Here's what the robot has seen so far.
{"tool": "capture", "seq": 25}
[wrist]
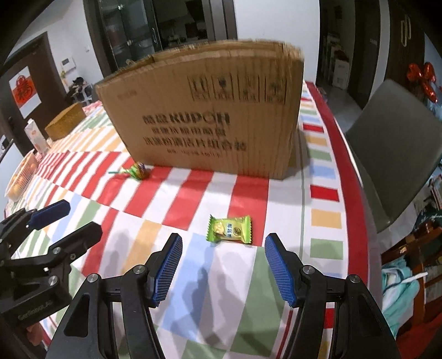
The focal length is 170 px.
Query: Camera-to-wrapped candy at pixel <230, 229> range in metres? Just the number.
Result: 0.161
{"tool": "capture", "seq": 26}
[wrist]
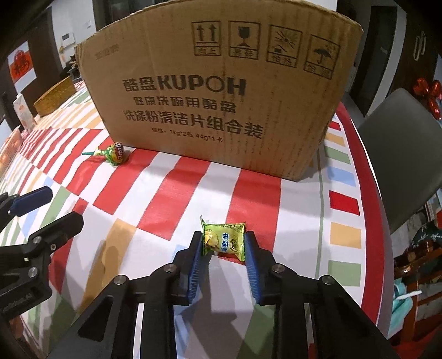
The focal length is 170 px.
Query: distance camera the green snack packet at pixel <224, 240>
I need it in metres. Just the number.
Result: 0.116
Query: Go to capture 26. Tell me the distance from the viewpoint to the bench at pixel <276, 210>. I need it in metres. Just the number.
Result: 0.141
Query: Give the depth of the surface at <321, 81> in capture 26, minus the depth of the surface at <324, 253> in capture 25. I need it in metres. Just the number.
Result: -0.075
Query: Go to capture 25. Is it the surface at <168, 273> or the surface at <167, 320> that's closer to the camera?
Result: surface at <168, 273>
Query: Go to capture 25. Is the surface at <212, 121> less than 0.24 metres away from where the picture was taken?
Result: yes
